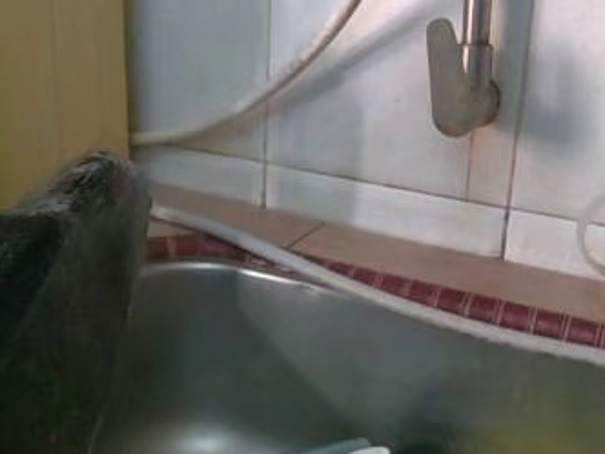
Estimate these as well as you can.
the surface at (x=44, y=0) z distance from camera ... 0.483 m
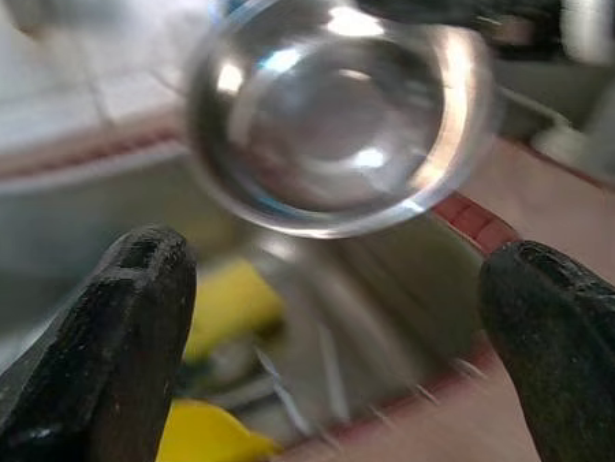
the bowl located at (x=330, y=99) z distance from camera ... 0.270 m
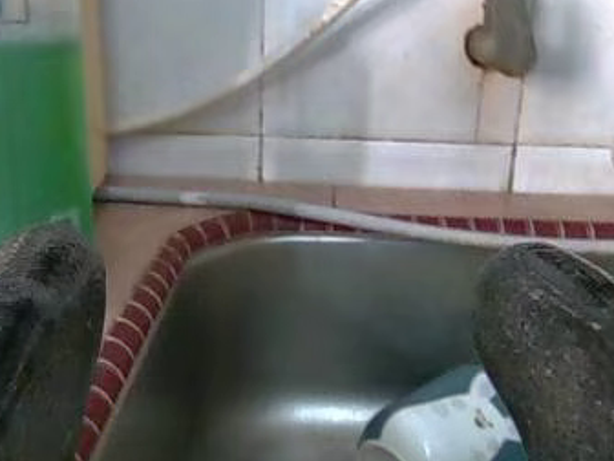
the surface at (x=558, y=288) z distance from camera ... 0.090 m
